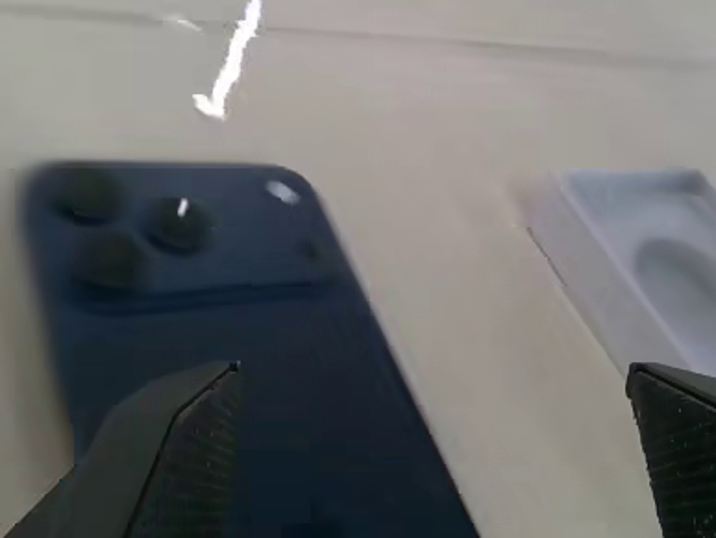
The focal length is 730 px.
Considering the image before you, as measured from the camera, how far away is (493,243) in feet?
0.818

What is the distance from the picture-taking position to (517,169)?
0.286 m

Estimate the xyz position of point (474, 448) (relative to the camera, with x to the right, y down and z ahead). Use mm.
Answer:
(30, 47, 188)

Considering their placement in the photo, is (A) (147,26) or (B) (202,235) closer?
(B) (202,235)

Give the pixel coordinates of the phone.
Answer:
(278,481)

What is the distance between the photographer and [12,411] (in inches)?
5.67

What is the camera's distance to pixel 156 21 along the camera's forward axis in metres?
0.247

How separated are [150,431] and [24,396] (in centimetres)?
8.7

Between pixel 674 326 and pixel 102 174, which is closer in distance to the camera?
pixel 102 174

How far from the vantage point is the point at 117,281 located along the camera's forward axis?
0.160 m

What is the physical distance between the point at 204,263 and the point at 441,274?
8.1 centimetres

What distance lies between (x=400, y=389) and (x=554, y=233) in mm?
107

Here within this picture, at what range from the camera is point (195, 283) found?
17.0 cm

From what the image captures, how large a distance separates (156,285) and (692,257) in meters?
0.221

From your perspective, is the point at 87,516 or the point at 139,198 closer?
the point at 87,516

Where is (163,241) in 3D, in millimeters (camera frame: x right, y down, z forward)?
(-46, -6, 173)

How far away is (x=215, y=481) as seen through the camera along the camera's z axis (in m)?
0.090

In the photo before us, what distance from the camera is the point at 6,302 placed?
0.160m
